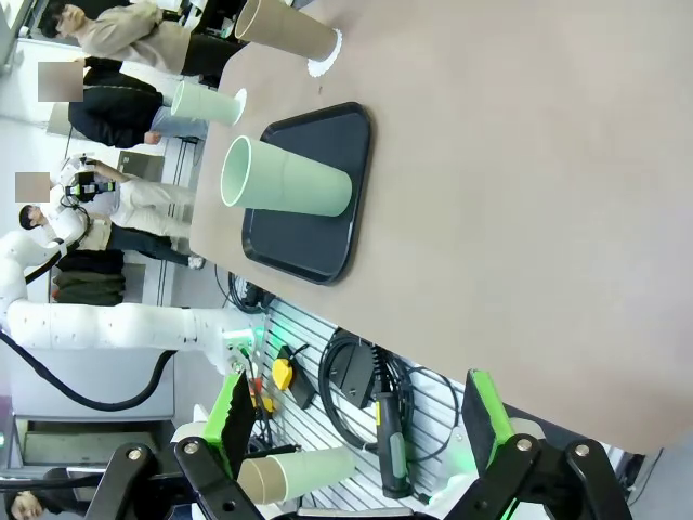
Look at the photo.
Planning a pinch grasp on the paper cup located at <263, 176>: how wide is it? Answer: 3in
